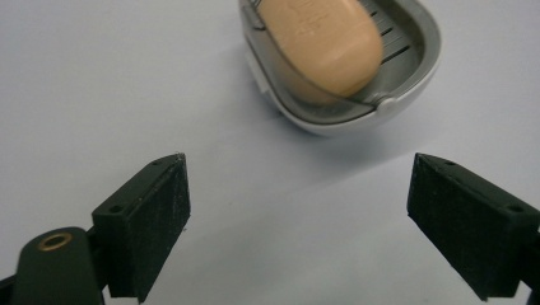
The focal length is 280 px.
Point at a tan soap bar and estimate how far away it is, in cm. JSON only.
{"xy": [322, 31], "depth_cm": 14.7}
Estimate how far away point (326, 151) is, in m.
0.163
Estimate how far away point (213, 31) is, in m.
0.219
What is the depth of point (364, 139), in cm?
17.0
